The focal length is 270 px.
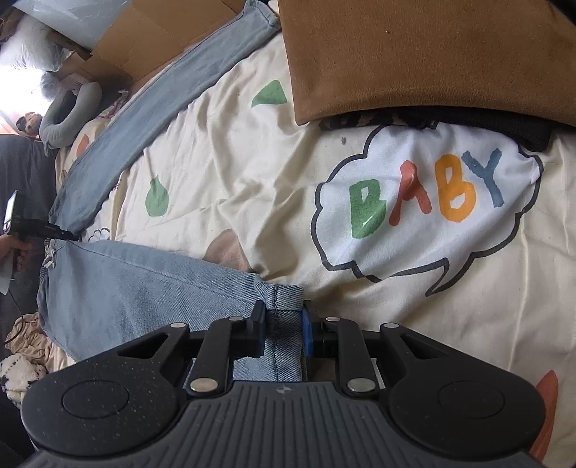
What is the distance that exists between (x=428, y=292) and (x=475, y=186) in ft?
0.261

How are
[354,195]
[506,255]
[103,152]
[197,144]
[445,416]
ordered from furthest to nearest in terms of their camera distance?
[103,152] → [197,144] → [354,195] → [506,255] → [445,416]

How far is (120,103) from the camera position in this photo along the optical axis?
26.21 inches

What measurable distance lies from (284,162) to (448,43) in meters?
0.164

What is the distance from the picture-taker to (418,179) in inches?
6.45

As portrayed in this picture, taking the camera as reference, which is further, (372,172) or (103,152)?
(103,152)

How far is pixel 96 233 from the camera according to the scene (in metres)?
0.453

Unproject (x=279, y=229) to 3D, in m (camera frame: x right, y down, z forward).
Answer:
(-0.005, -0.012, 0.201)

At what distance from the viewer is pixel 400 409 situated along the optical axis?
47mm

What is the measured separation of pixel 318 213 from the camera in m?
0.191

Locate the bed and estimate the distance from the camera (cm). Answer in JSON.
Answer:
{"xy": [432, 324], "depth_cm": 14.1}

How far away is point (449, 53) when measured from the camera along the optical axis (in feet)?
0.365

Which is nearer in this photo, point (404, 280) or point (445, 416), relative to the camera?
point (445, 416)

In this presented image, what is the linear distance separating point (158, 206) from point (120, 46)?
0.668 metres

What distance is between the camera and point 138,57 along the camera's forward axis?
0.577 meters

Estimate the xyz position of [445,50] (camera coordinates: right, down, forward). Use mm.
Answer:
(100, -123, 112)

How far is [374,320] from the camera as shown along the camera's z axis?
15.6cm

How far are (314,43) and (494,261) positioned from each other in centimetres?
20.4
